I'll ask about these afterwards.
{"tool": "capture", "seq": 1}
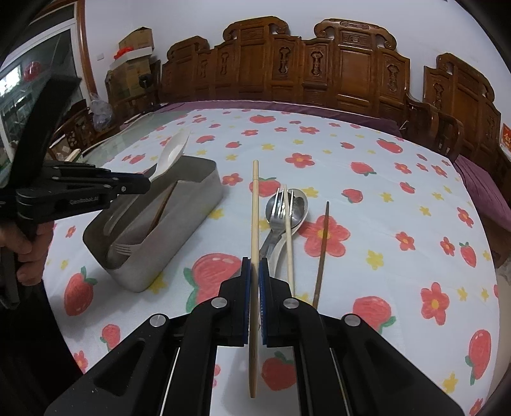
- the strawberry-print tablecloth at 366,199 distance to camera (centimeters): 27.7
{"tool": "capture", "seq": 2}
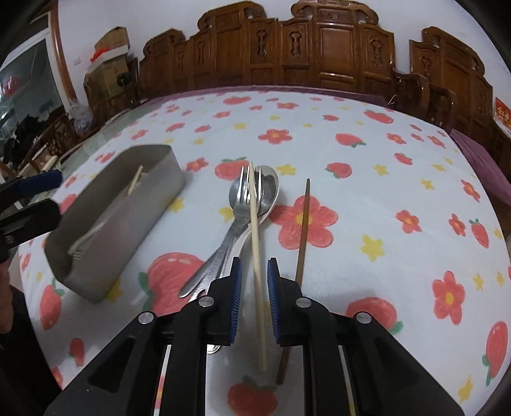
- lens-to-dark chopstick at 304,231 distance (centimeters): 18.2
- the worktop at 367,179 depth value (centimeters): 21.9
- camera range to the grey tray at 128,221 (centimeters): 17.2
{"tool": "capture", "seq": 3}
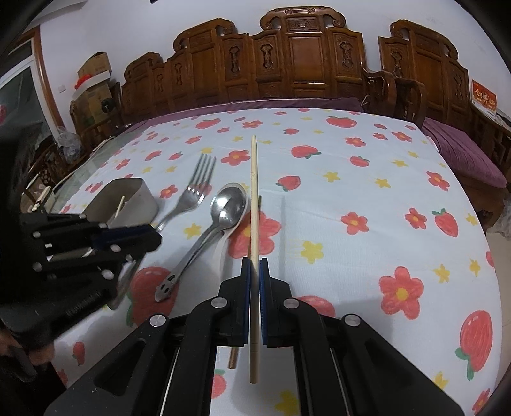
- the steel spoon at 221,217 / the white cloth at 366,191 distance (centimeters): 20.0
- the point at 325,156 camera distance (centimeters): 31.5
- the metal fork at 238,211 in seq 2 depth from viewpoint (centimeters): 18.9
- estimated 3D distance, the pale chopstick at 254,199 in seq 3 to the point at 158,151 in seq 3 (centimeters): 44.8
